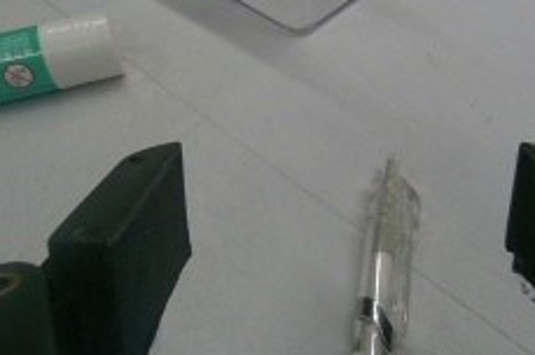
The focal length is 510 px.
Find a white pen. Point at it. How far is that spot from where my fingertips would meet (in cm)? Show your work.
Where the fingertips would meet: pixel (342, 178), depth ≈ 11.2 cm
White pen: pixel (384, 286), depth ≈ 15.3 cm
Forward = object depth - fingertip depth = 15.3 - 11.2 = 4.1 cm
Right of the fingertips ≈ 1.6 cm
Down from the fingertips ≈ 3.5 cm
Distance = sqrt(forward^2 + right^2 + down^2) = sqrt(4.1^2 + 1.6^2 + 3.5^2) = 5.6 cm
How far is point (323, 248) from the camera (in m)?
0.161
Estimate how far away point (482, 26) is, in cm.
23.0
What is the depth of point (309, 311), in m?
0.149
